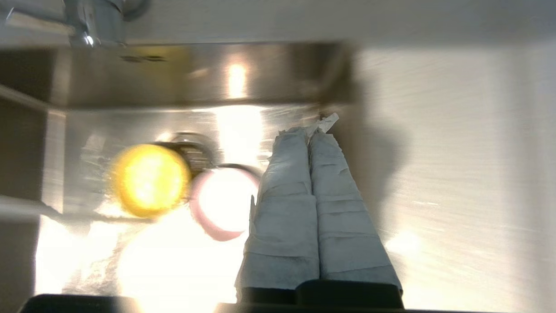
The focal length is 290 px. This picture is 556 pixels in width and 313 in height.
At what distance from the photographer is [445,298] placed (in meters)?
0.279

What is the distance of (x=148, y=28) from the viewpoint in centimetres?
33.4

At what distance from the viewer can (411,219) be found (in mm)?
290

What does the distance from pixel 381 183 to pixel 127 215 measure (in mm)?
441

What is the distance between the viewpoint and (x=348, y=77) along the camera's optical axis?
1.105 ft

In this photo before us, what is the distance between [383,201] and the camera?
0.967 ft

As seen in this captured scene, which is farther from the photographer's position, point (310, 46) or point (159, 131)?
point (159, 131)

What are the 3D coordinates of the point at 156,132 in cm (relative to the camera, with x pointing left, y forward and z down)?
(22.1, 53.4, -4.4)

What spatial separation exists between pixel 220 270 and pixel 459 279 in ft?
1.170

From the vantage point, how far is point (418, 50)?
1.026 ft

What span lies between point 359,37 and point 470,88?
0.420 feet

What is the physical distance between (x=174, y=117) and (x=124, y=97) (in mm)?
88

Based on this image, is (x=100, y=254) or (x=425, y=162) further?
(x=100, y=254)

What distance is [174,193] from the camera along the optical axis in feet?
1.626

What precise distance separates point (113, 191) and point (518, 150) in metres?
0.552

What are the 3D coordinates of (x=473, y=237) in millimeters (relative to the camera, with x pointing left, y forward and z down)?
(-190, 285, 79)

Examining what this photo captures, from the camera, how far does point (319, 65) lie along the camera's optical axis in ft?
1.232

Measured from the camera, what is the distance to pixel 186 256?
1.661 ft

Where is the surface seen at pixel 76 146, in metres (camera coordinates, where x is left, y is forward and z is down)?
(0.370, 0.535, -0.019)

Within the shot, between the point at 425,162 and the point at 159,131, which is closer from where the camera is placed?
the point at 425,162

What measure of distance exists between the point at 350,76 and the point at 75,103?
469 mm
